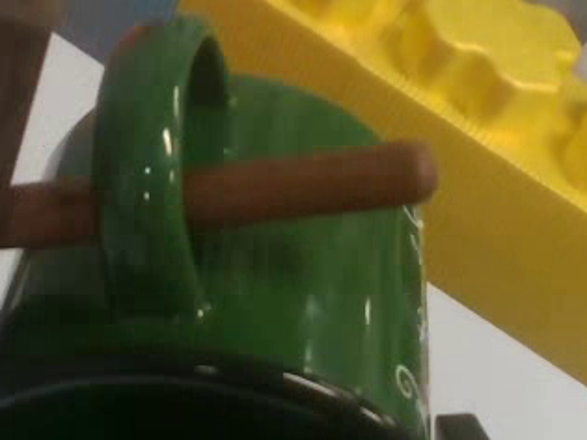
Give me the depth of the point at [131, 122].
148 mm

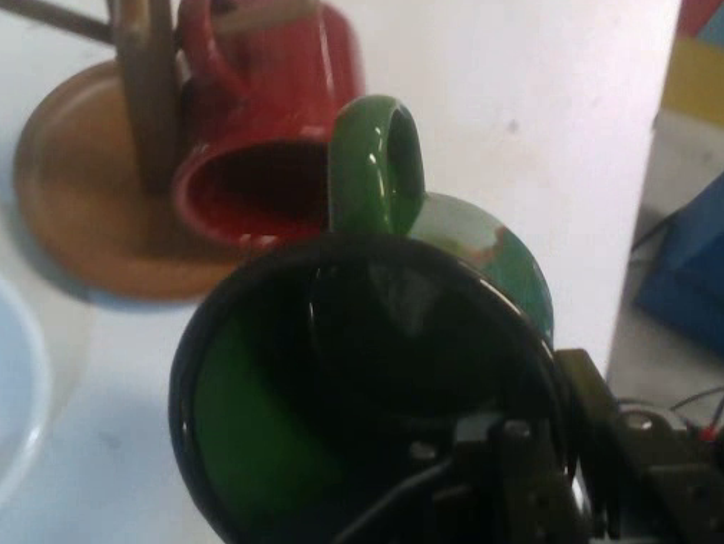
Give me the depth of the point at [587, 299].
493 mm

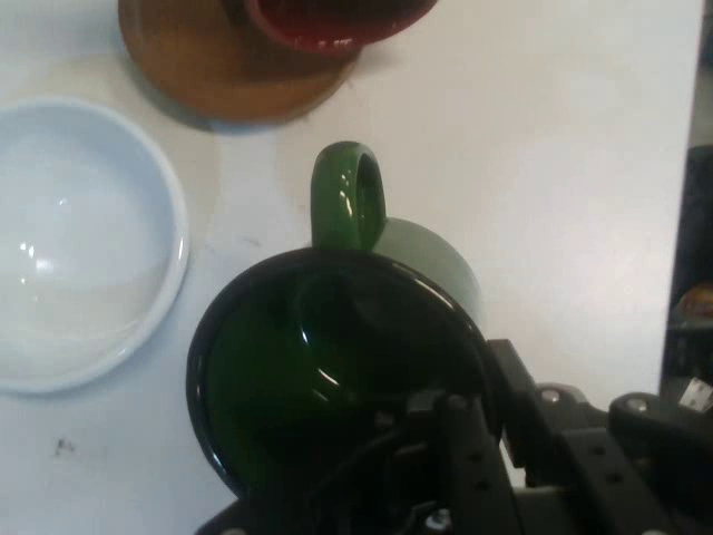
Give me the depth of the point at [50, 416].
385 mm

